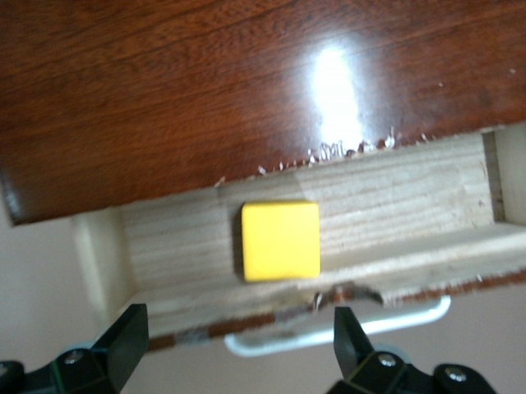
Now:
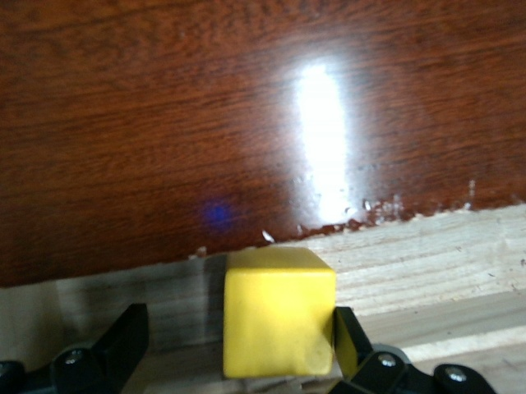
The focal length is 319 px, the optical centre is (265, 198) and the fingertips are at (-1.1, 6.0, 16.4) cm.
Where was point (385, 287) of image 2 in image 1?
[367, 227]
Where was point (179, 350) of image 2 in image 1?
[213, 277]
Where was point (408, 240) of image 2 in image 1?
[383, 190]
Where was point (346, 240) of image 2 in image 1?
[333, 192]
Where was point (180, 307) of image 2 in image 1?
[212, 246]
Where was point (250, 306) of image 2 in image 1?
[260, 229]
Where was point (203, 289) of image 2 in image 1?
[228, 232]
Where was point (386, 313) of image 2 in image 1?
[369, 247]
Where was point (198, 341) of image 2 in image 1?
[227, 271]
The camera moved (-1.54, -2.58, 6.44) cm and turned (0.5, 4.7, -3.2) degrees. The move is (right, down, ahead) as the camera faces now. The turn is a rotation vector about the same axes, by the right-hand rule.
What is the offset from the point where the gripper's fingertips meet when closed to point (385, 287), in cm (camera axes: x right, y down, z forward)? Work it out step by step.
In image 1: (367, 227)
Lens distortion: small
With the camera's turn undone = (367, 227) rotated by (-0.5, -4.7, 3.2) degrees = (337, 234)
Parallax in y = 234 - 287 = -53 px
Pixels from centre = 234 - 198 = 36 px
Depth = (focal length × move down - pixels from centre × move ahead) / parallax = (319 × (-2.58) - 36 × 6.44) / (-53) = (-823.02 - 231.84) / (-53) = -1054.86 / (-53) = 19.9 cm
Right of the camera = (x - centre x) × depth / focal length = (385 - 265) × 19.9 / 319 = 7.5 cm
Down from the camera = (y - centre y) × depth / focal length = (287 - 198) × 19.9 / 319 = 5.6 cm
Offset = (right, down, depth) - fingertips = (7.5, 5.6, 19.9) - (-1.1, 6.0, 16.4) = (8.6, -0.4, 3.5) cm
Is that point where the fingertips would close? no
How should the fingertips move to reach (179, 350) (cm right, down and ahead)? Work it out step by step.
In image 1: (213, 277)
Lens distortion: small
With the camera's turn undone = (213, 277) rotated by (-0.5, -4.7, 3.2) degrees = (181, 278)
Parallax in y = 278 - 350 = -72 px
Pixels from centre = 278 - 198 = 80 px
Depth = (focal length × move down - pixels from centre × move ahead) / parallax = (319 × (-2.58) - 80 × 6.44) / (-72) = (-823.02 - 515.2) / (-72) = -1338.22 / (-72) = 18.6 cm
Right of the camera = (x - centre x) × depth / focal length = (179 - 265) × 18.6 / 319 = -5.0 cm
Down from the camera = (y - centre y) × depth / focal length = (350 - 198) × 18.6 / 319 = 8.9 cm
Offset = (right, down, depth) - fingertips = (-5.0, 8.9, 18.6) - (-1.1, 6.0, 16.4) = (-3.9, 2.9, 2.2) cm
Is that point where the fingertips would close? no
